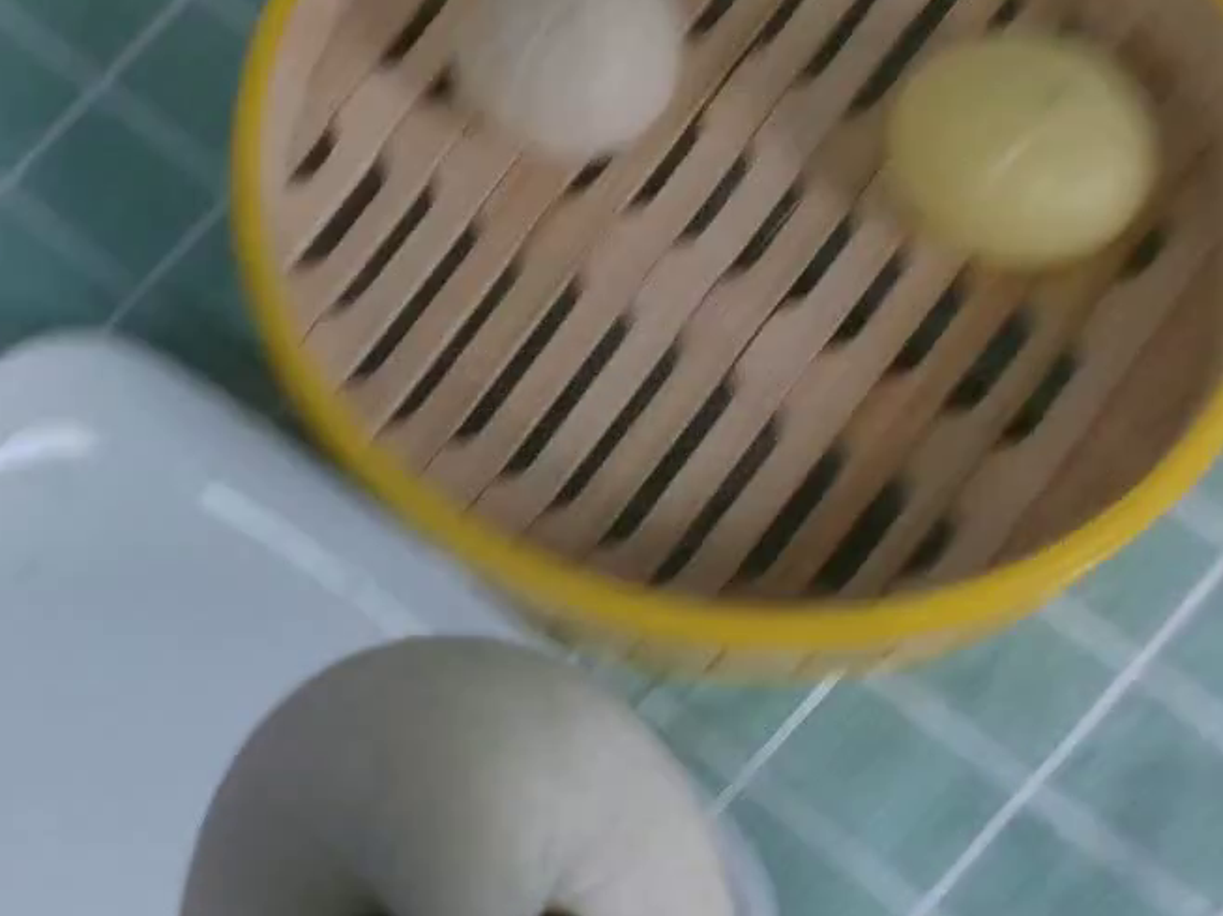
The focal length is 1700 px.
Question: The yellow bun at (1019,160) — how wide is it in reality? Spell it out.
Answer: Six centimetres

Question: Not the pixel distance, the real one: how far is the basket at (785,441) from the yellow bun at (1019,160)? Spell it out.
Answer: Seven centimetres

